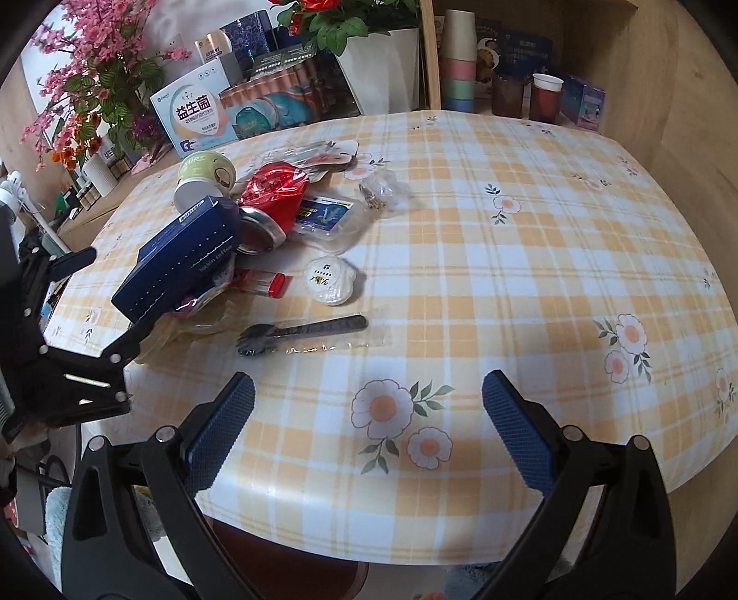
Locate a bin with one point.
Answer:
(286, 573)

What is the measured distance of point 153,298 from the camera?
0.174 metres

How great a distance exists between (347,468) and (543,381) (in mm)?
139

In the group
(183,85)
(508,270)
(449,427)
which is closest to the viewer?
(449,427)

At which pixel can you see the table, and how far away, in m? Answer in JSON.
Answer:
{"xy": [531, 259], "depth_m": 0.218}

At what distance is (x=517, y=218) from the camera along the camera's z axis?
0.814ft

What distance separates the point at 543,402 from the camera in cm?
15.2

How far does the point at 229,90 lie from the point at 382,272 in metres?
0.543

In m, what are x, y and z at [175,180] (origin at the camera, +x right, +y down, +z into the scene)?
(-0.412, -0.245, 0.462)

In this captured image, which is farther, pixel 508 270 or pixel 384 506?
pixel 508 270

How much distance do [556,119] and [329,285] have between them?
0.591 metres

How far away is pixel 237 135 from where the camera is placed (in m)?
0.526

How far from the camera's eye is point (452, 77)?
39.4 cm

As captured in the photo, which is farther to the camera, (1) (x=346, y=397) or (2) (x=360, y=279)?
(2) (x=360, y=279)

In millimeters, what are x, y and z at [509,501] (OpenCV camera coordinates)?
(83, 123, 121)

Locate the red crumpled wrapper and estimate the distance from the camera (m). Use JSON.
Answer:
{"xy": [277, 189], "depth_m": 0.249}

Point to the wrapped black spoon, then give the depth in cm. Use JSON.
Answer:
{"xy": [300, 333], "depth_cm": 20.9}

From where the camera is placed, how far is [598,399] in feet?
0.466

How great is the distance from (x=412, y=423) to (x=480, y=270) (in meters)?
0.132

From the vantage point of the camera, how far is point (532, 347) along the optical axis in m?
0.175

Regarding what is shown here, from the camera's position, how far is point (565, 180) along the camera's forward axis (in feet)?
0.918
